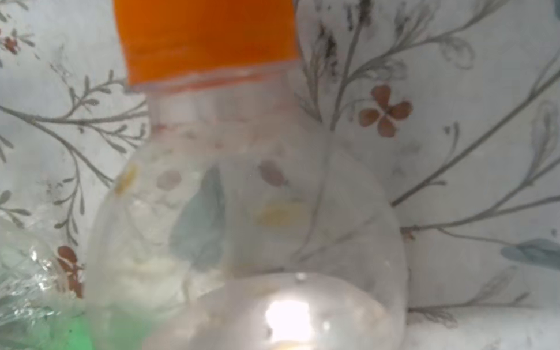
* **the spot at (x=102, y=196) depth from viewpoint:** 11.8 cm
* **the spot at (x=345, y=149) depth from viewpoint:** 10.2 cm
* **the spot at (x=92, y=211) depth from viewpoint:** 11.9 cm
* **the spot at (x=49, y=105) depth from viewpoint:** 11.3 cm
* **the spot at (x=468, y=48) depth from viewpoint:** 9.2 cm
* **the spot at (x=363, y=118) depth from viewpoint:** 10.0 cm
